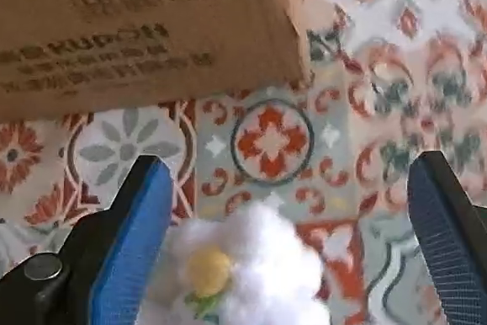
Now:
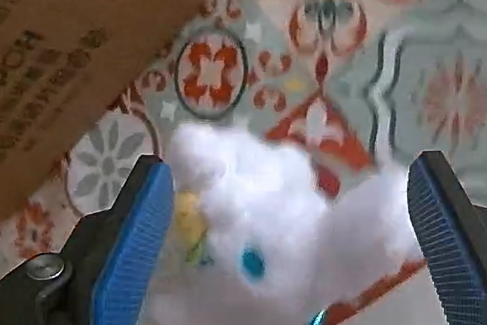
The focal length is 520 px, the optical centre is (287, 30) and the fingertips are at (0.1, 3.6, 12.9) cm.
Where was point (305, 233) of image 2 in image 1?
out of view
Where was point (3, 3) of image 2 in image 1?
out of view
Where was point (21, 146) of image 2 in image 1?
[62, 90]
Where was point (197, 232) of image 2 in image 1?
[215, 288]
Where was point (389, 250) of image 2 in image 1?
out of view
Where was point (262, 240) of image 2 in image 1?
out of view
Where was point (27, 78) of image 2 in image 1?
[121, 53]
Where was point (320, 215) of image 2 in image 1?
out of view
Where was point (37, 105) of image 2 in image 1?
[108, 73]
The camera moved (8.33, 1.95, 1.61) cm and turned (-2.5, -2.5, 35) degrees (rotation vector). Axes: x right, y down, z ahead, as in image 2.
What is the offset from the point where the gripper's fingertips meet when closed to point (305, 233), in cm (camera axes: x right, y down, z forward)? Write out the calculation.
Match in image 1: out of view, so can't triangulate
Depth by eye ≈ 17.8 cm
Right of the camera ≈ 0.7 cm
Down from the camera ≈ 7.4 cm
From the fingertips = (right, down, depth) - fingertips = (0.7, 7.4, 17.8) - (0.1, 3.6, 12.9) = (0.6, 3.8, 4.9) cm
Between the fingers? no
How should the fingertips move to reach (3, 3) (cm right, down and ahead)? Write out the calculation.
Match in image 1: out of view, so can't triangulate
Depth by eye ≈ 21.3 cm
Right of the camera ≈ -13.0 cm
Down from the camera ≈ -1.2 cm
From the fingertips = (right, down, depth) - fingertips = (-13.0, -1.2, 21.3) - (0.1, 3.6, 12.9) = (-13.1, -4.8, 8.4) cm
Between the fingers? no
